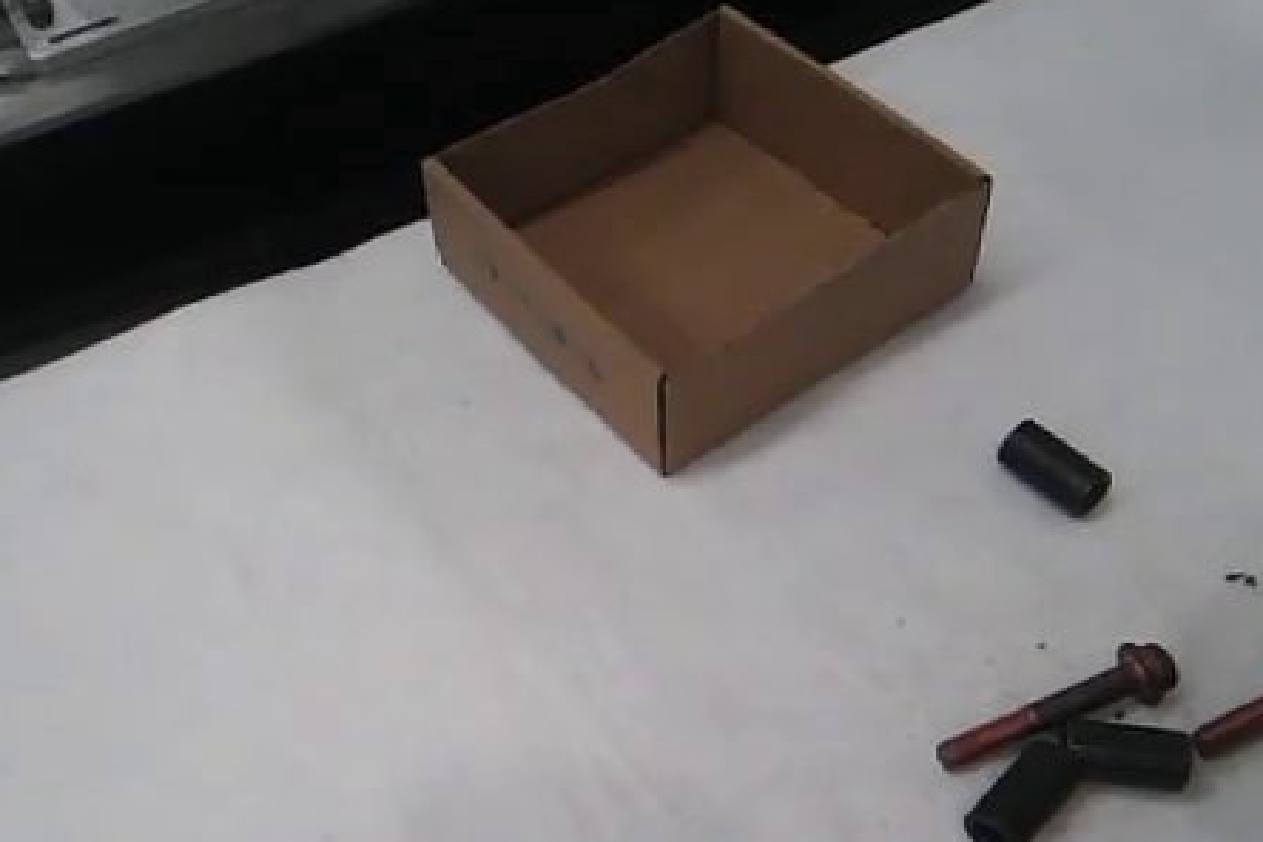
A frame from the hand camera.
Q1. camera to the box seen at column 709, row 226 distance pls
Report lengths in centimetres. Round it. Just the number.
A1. 57

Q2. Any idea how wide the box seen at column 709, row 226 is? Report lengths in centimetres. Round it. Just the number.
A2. 16

